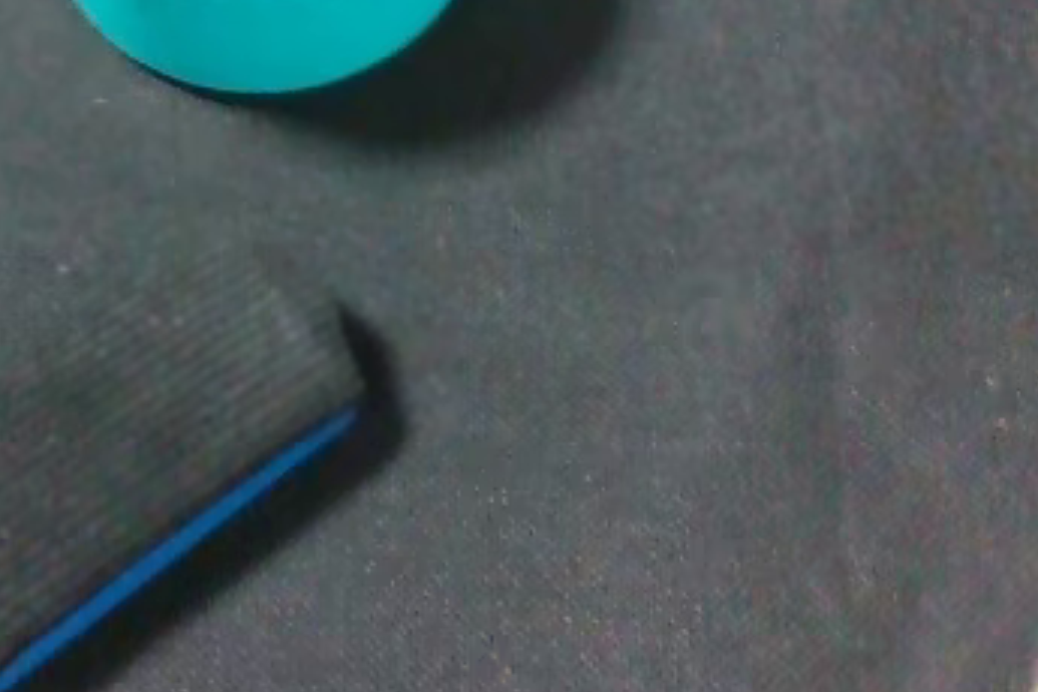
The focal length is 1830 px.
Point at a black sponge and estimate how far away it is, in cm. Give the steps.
Pixel: (194, 374)
Edge pixels: (17, 360), (173, 562)
Apparent size = sqrt((173 - 17)**2 + (562 - 360)**2) = 255 px
True size ~ 5.3 cm
Distance = focal length * true size / apparent size = 1830 * 5.3 / 255 = 38.0 cm
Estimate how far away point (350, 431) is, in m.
0.400
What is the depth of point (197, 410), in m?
0.375
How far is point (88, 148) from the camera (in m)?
0.433
